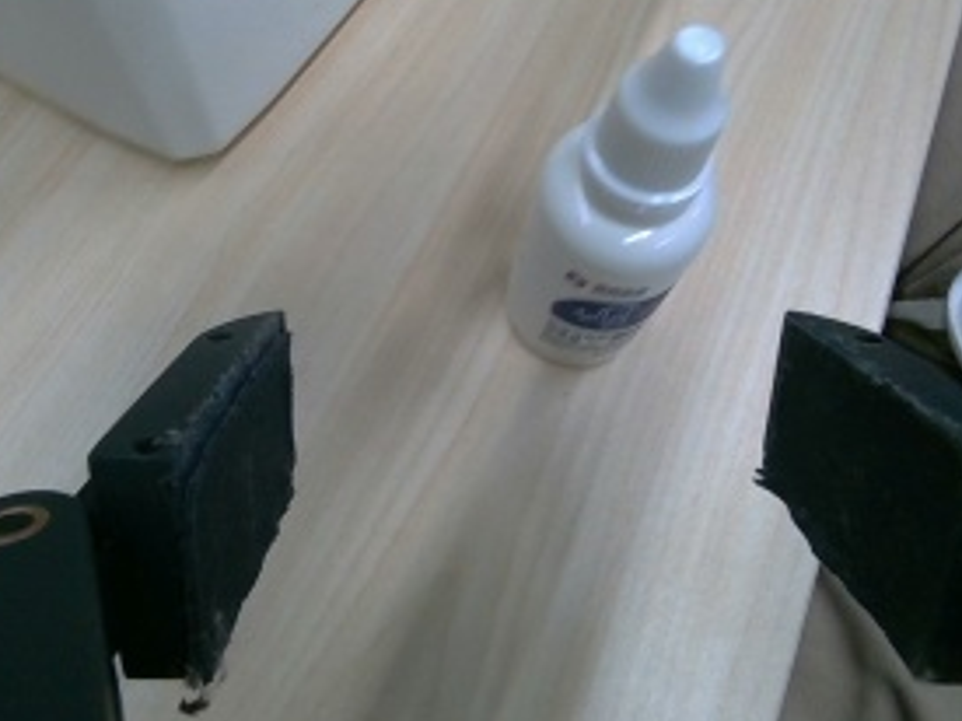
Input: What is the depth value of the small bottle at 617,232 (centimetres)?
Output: 12.1 centimetres
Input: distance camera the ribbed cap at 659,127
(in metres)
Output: 0.103 metres
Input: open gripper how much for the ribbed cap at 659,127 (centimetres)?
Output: 1.5 centimetres
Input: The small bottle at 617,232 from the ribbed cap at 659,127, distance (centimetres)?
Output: 2.2 centimetres
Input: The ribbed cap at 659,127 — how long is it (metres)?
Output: 0.024 metres
